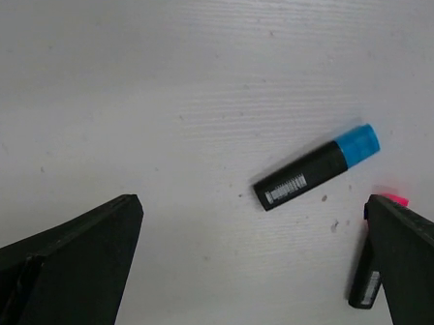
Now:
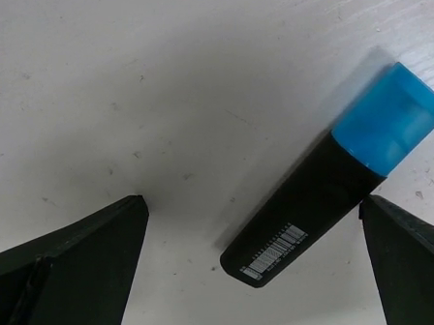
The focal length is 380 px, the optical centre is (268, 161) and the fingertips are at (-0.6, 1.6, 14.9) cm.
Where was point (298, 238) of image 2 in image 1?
[302, 184]
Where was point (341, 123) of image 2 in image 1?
[340, 138]
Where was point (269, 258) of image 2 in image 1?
[283, 191]
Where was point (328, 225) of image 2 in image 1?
[318, 183]
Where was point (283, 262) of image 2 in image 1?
[287, 196]
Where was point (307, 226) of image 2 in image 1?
[308, 179]
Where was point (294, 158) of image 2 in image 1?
[298, 147]
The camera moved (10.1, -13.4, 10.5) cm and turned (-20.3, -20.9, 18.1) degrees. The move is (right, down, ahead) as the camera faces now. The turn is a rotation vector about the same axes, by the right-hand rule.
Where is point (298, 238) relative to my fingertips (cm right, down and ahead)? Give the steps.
In image 1: (302, 184)
Lens distortion: small
Without the rotation = (302, 184) rotated by (20.3, 20.9, -18.1) degrees = (441, 3)
Shift in y = 3 - 238 = -235 px
Pixels from centre = 3 - 161 = -158 px
Depth = (focal length × move down - pixels from centre × move ahead) / shift = (380 × (-13.4) - (-158) × 10.5) / (-235) = (-5092 - (-1659)) / (-235) = -3433 / (-235) = 14.6 cm
Right of the camera = (x - centre x) × depth / focal length = (298 - 268) × 14.6 / 380 = 1.2 cm
Down from the camera = (y - centre y) × depth / focal length = (238 - 161) × 14.6 / 380 = 3.0 cm
Offset = (right, down, depth) - fingertips = (1.2, 3.0, 14.6) - (-0.6, 1.6, 14.9) = (1.8, 1.4, -0.3) cm
Would the fingertips close on that exact spot? yes
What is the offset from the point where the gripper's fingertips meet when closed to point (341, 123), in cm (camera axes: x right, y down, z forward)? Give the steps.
In image 1: (340, 138)
Lens distortion: small
Without the rotation = (340, 138) rotated by (20.3, 20.9, -18.1) degrees = (479, -76)
Shift in y = -76 - 123 = -199 px
Pixels from centre = -76 - 161 = -237 px
Depth = (focal length × move down - pixels from centre × move ahead) / shift = (380 × (-13.4) - (-237) × 10.5) / (-199) = (-5092 - (-2488.5)) / (-199) = -2603.5 / (-199) = 13.1 cm
Right of the camera = (x - centre x) × depth / focal length = (341 - 268) × 13.1 / 380 = 2.5 cm
Down from the camera = (y - centre y) × depth / focal length = (123 - 161) × 13.1 / 380 = -1.3 cm
Offset = (right, down, depth) - fingertips = (2.5, -1.3, 13.1) - (-0.6, 1.6, 14.9) = (3.1, -2.9, -1.8) cm
Would the fingertips close on that exact spot? no
